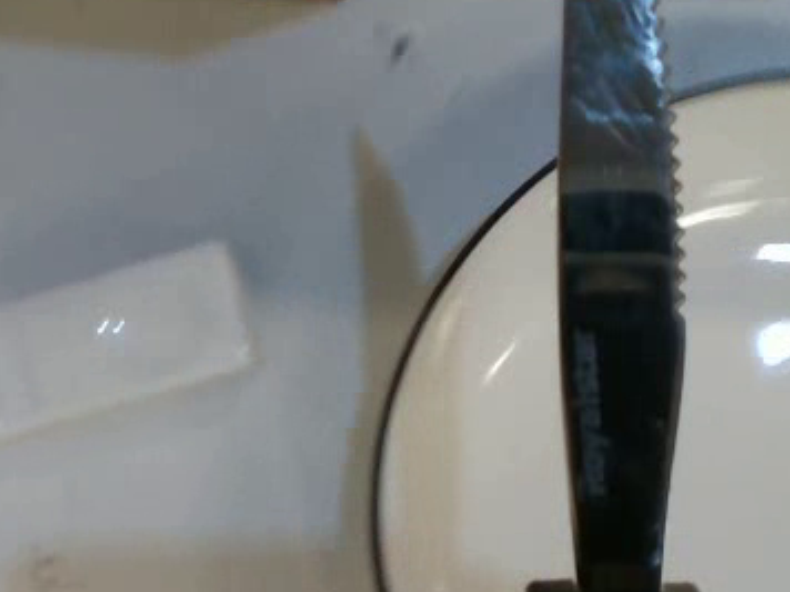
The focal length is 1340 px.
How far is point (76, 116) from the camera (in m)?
0.332
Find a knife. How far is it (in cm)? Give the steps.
Position in the image: (622, 322)
Edge pixels: (559, 276), (679, 274)
Apparent size = √((679 − 559)² + (276 − 274)²) = 120 px
Physical size ≈ 1.4 cm
Depth = focal length × physical size ÷ apparent size = 1340 × 1.4 ÷ 120 = 15.6 cm
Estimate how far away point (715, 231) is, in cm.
31.3
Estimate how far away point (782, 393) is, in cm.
32.0
